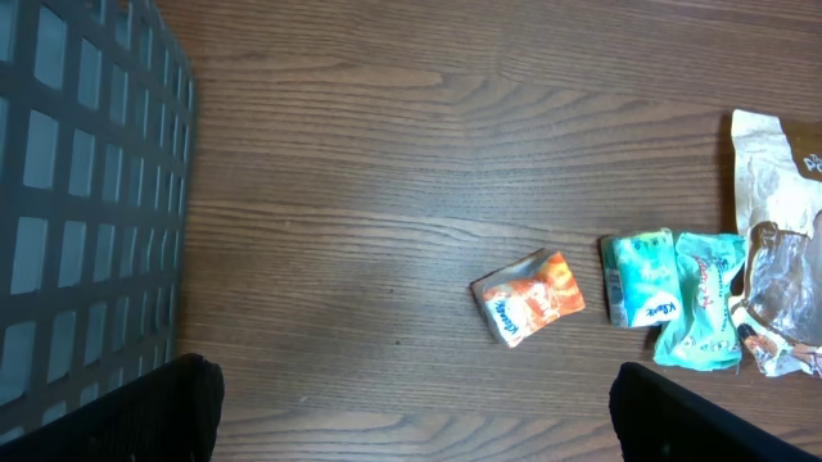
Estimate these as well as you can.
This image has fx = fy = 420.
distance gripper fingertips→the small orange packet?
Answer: 23.9 cm.
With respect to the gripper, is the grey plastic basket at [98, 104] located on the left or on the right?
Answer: Left.
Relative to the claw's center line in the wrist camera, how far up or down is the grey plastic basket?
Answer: Up by 4.4 cm.
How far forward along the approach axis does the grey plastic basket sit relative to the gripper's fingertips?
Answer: 10.9 cm.
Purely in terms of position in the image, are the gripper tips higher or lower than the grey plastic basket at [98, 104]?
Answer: Lower.
